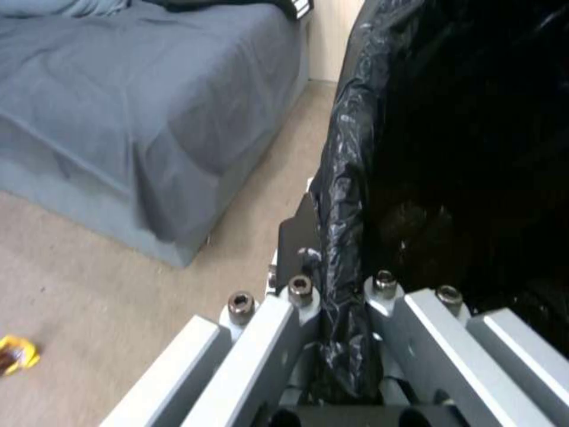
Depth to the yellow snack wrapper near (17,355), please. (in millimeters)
560
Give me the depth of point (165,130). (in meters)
0.472
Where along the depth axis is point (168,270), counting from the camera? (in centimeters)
65.1
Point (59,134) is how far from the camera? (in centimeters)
51.7
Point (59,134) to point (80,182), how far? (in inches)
4.8
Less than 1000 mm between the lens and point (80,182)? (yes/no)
yes
